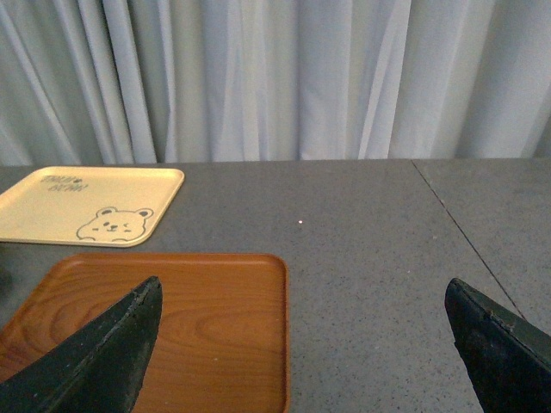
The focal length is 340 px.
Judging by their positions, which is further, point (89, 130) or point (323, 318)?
point (89, 130)

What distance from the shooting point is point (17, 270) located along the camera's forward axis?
1.486ft

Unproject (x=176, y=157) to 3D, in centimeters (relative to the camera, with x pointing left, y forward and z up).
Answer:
(20.8, 72.1, 11.1)

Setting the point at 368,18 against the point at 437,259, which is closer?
the point at 437,259

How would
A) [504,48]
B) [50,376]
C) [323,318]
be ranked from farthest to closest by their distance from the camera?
[504,48] > [323,318] > [50,376]

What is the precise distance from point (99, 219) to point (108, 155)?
213mm

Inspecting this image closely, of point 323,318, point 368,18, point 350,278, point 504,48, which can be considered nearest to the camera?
point 323,318

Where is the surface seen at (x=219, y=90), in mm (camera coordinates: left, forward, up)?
(102, 624, 219)

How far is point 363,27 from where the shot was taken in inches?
21.98

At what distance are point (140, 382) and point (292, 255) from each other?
38.7cm

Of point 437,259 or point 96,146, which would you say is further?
point 96,146

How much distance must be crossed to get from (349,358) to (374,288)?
0.344ft

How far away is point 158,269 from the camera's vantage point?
0.45 metres

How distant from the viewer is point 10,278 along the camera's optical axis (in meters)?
0.44

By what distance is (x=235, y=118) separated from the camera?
25.81 inches

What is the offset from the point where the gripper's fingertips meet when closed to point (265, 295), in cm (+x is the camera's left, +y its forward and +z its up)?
(2.0, 31.0, -7.9)

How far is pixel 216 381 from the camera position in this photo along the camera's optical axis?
32.1cm

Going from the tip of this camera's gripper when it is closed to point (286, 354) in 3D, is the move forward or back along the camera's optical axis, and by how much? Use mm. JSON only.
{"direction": "forward", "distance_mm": 242}

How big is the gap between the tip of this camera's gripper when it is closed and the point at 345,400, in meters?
0.26

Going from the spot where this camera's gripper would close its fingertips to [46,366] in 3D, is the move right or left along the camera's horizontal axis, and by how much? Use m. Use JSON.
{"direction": "left", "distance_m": 0.051}

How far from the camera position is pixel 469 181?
64.4 cm

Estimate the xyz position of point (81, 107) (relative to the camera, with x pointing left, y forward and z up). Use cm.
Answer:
(37.9, 66.3, 20.0)

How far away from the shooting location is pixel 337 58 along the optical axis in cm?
57.5

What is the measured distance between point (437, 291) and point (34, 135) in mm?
794

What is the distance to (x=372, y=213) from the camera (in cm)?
55.3

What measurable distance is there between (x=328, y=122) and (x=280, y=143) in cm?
11.3

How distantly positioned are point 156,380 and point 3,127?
25.22 inches
